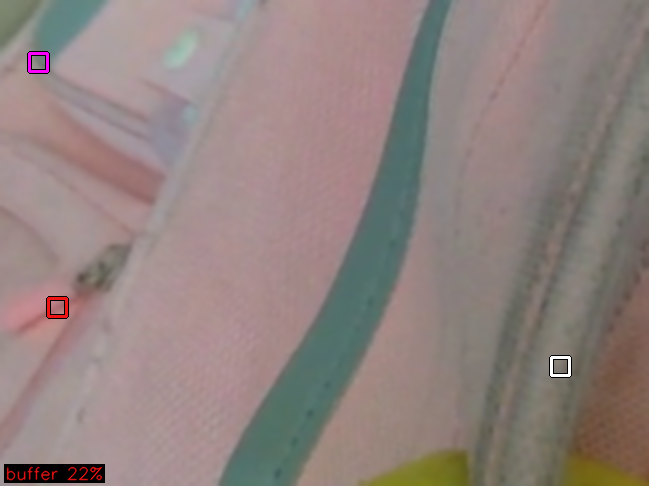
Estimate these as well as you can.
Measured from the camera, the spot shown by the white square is 7.4 centimeters away.
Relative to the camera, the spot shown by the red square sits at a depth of 30.2 centimeters.
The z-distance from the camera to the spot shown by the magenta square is 33.3 centimeters.
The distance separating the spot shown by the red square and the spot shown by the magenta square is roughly 8.9 centimeters.
